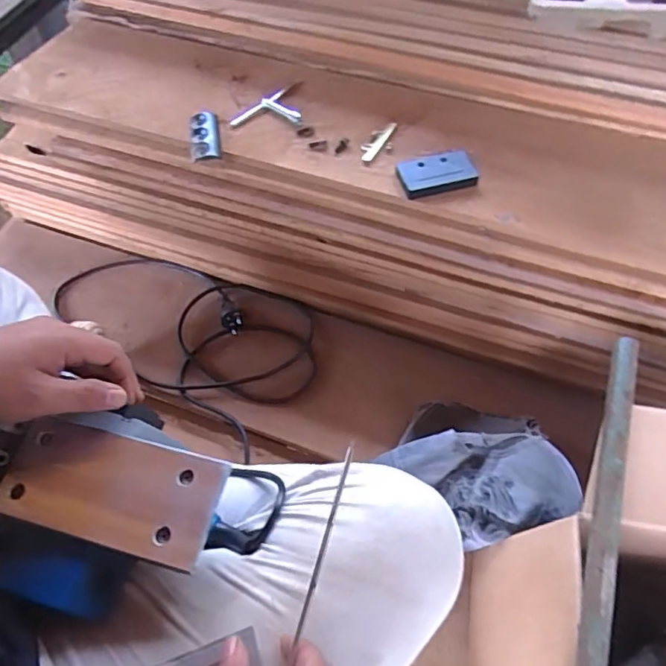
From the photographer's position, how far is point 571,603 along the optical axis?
429 mm

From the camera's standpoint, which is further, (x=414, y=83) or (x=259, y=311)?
(x=259, y=311)

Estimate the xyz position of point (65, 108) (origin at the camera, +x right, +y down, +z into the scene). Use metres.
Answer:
(-0.332, -0.279, 0.699)

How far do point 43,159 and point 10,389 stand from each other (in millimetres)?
538

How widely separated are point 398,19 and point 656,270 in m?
0.408

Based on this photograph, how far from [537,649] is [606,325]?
338 millimetres

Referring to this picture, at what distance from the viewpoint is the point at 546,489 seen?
21.10 inches

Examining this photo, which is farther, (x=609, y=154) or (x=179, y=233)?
(x=179, y=233)

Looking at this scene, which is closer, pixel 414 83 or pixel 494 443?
pixel 494 443

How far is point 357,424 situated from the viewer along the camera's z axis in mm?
715

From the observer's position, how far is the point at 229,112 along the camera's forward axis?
2.268 feet

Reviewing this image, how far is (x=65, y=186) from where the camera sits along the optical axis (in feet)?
2.590

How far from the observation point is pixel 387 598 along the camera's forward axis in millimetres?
375

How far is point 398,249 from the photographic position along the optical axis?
61.9cm

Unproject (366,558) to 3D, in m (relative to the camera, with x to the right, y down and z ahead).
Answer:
(0.023, 0.154, 0.386)

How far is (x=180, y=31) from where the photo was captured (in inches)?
30.73

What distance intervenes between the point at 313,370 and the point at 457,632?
13.34 inches

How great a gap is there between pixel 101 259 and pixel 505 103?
60.5 cm

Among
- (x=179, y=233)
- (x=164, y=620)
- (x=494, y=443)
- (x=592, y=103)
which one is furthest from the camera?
(x=179, y=233)

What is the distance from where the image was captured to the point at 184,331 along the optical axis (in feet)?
2.579

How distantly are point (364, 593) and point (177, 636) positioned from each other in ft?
0.416

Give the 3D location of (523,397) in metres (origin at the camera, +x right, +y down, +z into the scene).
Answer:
(0.237, 0.080, 0.702)

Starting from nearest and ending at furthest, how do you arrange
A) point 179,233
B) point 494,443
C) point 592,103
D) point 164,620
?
point 164,620 < point 494,443 < point 592,103 < point 179,233
